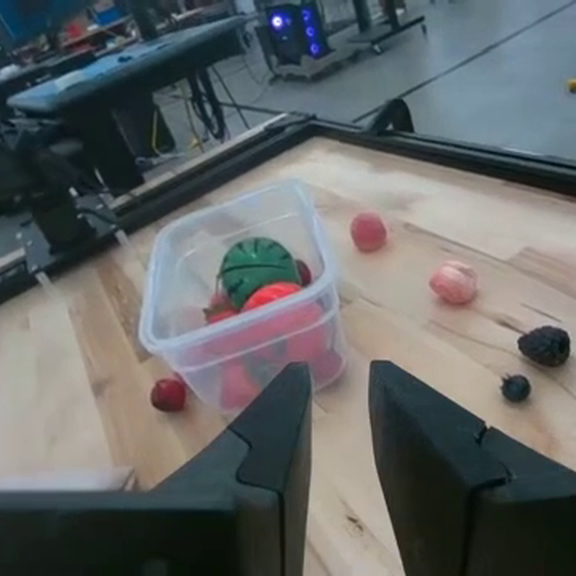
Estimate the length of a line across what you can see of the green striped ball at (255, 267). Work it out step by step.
Actual size: about 5.9 cm
Edge pixels: (218, 283), (291, 253)
Size in the image = sqrt((291 - 218)^2 + (283 - 253)^2) = 79 px
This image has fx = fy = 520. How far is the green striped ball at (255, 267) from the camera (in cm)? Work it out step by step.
Depth = focal length * actual size / size in the image = 520 * 5.9 / 79 = 38.8 cm
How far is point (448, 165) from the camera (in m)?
0.535
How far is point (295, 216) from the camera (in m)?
0.427
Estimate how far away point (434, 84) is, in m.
3.442
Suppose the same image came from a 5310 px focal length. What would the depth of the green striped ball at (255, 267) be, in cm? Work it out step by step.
Depth = focal length * actual size / size in the image = 5310 * 5.9 / 79 = 396.6 cm
